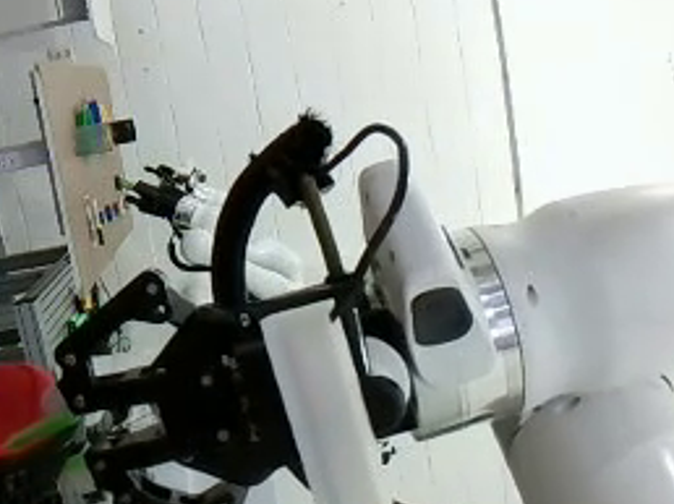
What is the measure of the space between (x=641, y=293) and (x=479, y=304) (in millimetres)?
79

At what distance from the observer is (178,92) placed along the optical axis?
13.608 ft

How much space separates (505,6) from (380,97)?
697 millimetres

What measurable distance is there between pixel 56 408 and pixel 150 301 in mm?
63

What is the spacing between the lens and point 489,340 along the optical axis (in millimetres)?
381

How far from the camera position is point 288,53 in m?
4.137

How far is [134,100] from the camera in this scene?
4142 millimetres

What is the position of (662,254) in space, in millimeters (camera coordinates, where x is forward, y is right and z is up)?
(397, 141, 2)

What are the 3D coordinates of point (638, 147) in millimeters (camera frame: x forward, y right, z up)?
(4220, 1384, 507)

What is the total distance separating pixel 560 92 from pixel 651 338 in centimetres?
395.0

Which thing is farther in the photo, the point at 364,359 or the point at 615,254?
the point at 615,254

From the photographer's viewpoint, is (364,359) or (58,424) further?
(58,424)

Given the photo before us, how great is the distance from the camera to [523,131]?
421.2cm

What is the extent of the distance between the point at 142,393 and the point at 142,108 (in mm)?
3903

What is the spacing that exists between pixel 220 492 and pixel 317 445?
123 millimetres

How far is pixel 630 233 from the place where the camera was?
399mm

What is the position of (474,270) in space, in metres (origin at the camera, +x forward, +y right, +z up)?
(0.393, 0.057, -0.007)

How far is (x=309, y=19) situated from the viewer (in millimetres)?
4109

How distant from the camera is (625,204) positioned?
409 mm

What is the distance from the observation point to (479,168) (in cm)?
424.7
